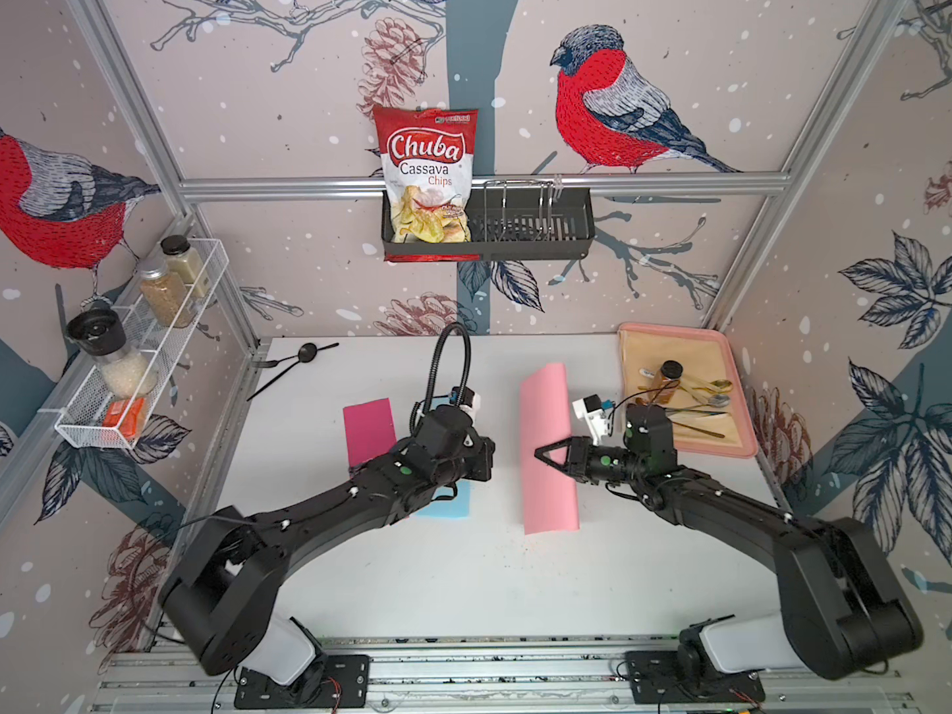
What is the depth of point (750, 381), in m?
1.120
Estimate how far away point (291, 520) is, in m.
0.489
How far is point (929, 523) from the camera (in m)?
0.700
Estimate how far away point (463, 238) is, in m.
0.895
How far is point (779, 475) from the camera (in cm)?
101.7
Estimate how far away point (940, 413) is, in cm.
68.2
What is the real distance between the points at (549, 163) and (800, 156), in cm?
46.3
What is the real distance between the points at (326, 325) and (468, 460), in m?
0.676
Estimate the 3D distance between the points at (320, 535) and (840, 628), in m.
0.495
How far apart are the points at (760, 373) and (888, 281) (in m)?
0.390
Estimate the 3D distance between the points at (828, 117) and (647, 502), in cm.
75.5
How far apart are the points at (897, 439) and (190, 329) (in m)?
1.163
